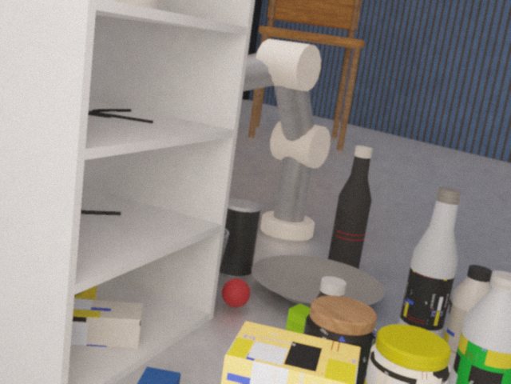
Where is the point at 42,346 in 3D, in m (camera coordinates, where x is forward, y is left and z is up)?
(0.598, 0.206, -0.149)

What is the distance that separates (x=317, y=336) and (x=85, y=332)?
0.914 ft

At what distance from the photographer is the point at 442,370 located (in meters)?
0.572

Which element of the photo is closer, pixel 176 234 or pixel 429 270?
pixel 176 234

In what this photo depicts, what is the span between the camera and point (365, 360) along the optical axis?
2.127 ft

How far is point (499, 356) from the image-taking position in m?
0.644

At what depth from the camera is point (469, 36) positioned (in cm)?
311.9

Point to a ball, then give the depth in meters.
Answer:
(235, 293), 0.901 meters

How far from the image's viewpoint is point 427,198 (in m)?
1.907

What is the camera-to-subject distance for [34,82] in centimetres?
55.3

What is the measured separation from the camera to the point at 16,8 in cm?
54.9

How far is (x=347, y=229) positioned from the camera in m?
1.116

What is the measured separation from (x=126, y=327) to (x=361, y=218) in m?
0.523

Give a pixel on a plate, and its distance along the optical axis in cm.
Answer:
[308, 276], 108.3 cm

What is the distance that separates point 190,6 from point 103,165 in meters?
0.266

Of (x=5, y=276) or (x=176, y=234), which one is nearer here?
(x=5, y=276)

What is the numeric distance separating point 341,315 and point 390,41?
3.065 meters

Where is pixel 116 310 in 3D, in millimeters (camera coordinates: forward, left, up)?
(752, 168, -143)
